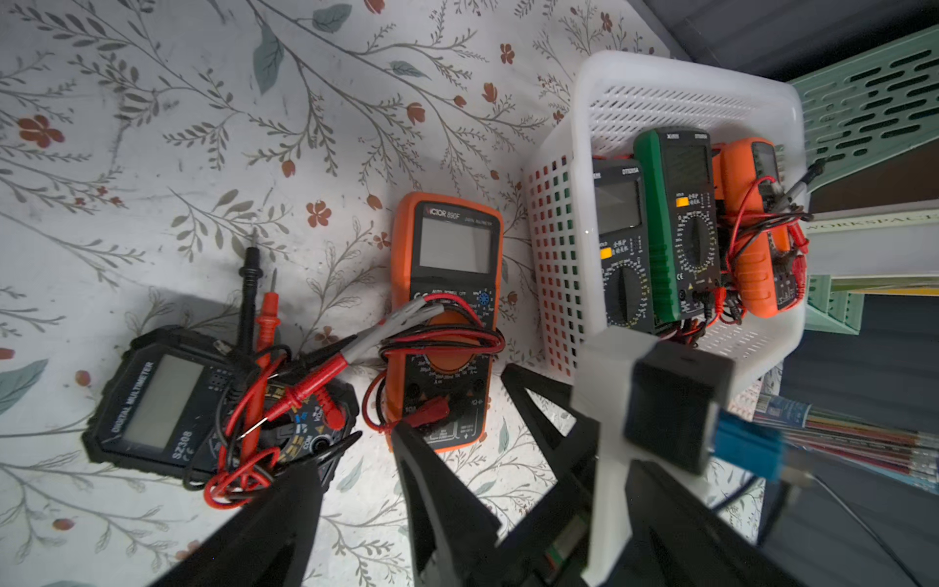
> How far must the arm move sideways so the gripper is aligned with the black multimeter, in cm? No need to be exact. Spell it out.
Left by sixteen centimetres
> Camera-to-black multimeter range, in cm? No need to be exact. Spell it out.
Sixteen centimetres
